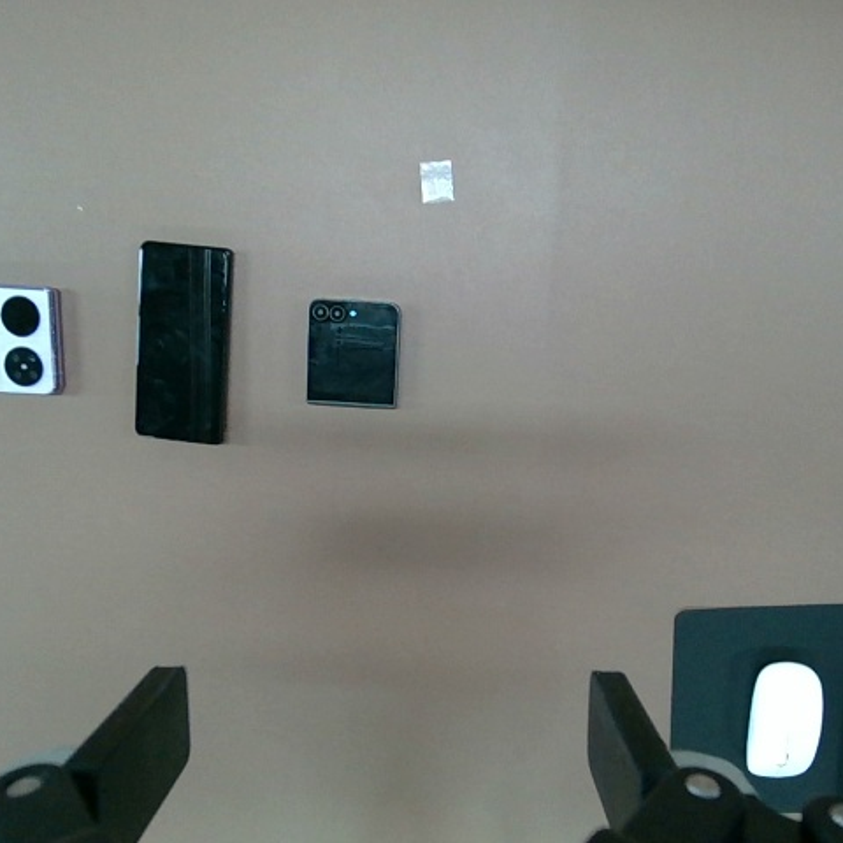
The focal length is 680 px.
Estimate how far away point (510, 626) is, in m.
0.59
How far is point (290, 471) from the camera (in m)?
0.57
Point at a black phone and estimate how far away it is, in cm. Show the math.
Location: (352, 334)
Edge pixels: (351, 404), (355, 300)
Span in pixels = √((355 - 351)² + (404 - 300)²) = 104 px
Physical span ≈ 8.3 cm
Depth = focal length × physical span / span in pixels = 680 × 8.3 / 104 = 54.3 cm
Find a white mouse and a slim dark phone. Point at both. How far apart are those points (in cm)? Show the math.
White mouse: pixel (785, 715), depth ≈ 58.1 cm
Slim dark phone: pixel (185, 280), depth ≈ 52.9 cm
Difference across the image ≈ 61.6 cm
Depth difference = 58.1 - 52.9 = 5.2 cm
Straight-line distance = √(difference across the image² + depth difference²) = √(61.6² + 5.2²) = 61.8 cm
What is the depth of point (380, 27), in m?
0.49
